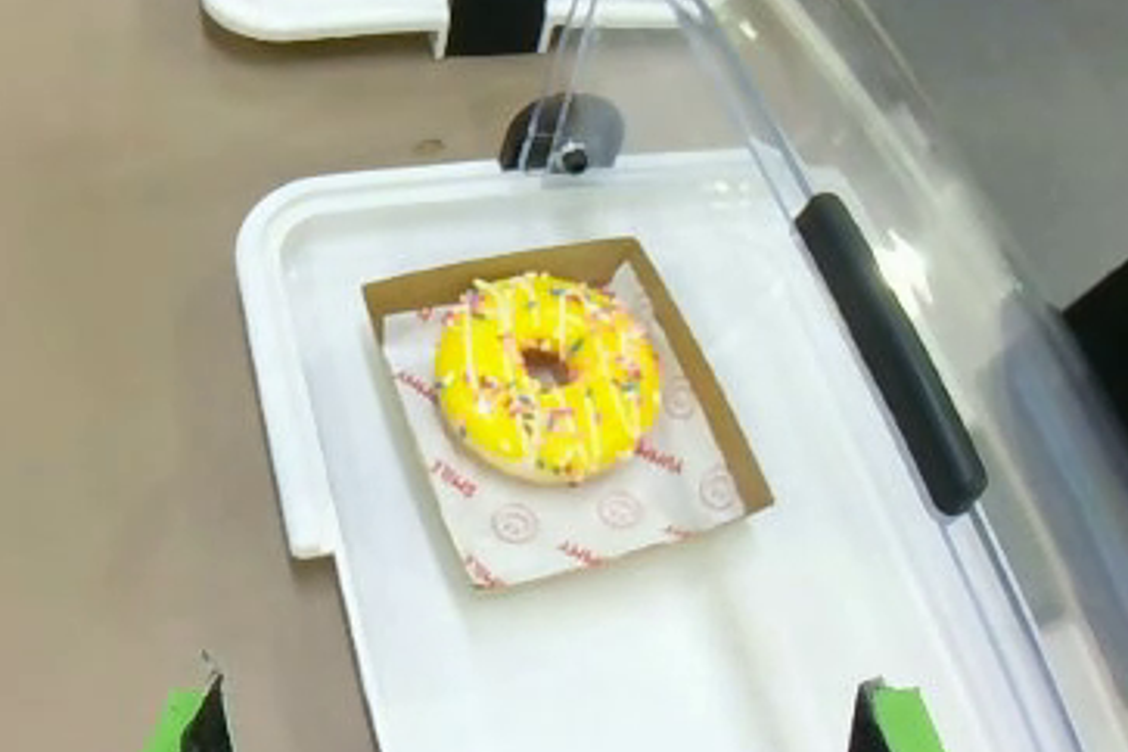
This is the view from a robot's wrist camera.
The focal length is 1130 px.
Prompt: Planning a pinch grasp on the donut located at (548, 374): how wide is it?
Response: Approx. 91 millimeters.

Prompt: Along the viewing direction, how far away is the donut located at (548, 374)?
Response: Approx. 453 millimeters.

